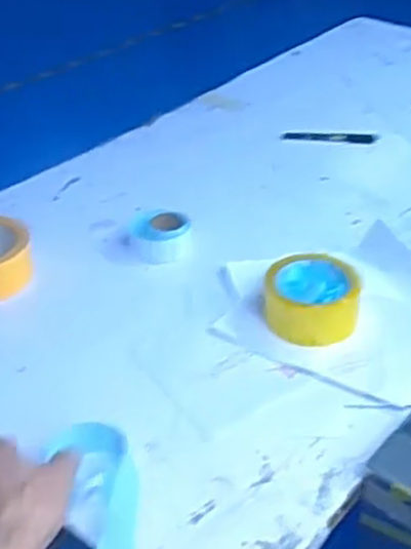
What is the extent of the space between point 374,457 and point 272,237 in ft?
1.141

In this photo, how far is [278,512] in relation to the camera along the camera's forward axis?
63.5 cm

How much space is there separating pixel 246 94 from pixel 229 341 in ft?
2.053

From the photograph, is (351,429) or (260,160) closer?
(351,429)

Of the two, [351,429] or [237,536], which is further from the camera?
[351,429]

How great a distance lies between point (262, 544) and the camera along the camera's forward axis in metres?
0.613

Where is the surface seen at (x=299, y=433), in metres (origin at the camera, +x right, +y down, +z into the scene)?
(0.083, 0.137, 0.700)

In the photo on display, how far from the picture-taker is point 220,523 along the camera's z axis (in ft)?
2.070

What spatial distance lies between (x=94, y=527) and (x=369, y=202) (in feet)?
1.855

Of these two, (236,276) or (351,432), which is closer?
(351,432)

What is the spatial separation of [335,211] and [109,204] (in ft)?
0.975

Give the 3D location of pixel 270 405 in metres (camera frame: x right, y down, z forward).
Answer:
(0.059, 0.118, 0.728)

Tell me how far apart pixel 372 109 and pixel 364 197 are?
0.919ft

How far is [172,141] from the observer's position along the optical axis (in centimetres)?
117.5

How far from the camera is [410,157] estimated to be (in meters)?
1.099

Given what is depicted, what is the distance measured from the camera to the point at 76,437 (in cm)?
66.9

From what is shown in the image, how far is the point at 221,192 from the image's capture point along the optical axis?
1.045 meters

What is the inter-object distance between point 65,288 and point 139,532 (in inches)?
13.14

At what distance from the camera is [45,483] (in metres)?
0.563

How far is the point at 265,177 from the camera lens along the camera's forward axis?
1.084 meters

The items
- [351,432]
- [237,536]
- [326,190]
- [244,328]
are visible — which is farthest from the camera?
[326,190]

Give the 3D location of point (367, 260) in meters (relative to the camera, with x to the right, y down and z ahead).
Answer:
(0.184, -0.017, 0.890)

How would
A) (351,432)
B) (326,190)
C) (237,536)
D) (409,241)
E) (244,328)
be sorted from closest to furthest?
(237,536) → (351,432) → (244,328) → (409,241) → (326,190)
